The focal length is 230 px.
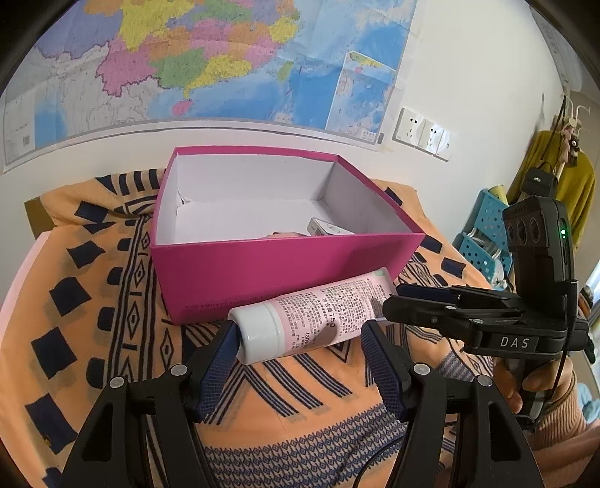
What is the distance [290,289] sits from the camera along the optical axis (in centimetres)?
23.0

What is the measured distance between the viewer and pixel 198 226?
323 millimetres

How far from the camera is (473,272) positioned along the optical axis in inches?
16.09

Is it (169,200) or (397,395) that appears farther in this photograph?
(169,200)

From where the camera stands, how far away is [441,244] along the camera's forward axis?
45.9 centimetres

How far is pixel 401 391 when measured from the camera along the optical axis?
0.066 metres

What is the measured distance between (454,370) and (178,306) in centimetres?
32.9

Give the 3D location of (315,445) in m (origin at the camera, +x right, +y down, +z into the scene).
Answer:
(0.012, 0.154, 0.151)

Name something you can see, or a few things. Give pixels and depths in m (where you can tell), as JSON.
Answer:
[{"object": "pink cream tube", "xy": [318, 311], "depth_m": 0.133}, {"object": "pink box", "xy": [281, 270], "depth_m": 0.203}, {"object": "orange patterned cloth", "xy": [94, 300]}]

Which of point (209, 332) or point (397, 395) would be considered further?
point (209, 332)

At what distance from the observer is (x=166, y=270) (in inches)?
6.12

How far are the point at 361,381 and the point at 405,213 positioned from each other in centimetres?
21.6

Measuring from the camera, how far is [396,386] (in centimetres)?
6.8

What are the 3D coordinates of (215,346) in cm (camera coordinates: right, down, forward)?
(-3.7, 3.5, 9.0)

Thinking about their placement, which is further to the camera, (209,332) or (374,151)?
(374,151)

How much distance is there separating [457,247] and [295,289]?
95.3cm

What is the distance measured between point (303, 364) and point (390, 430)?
0.113 m

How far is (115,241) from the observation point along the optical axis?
0.266 meters
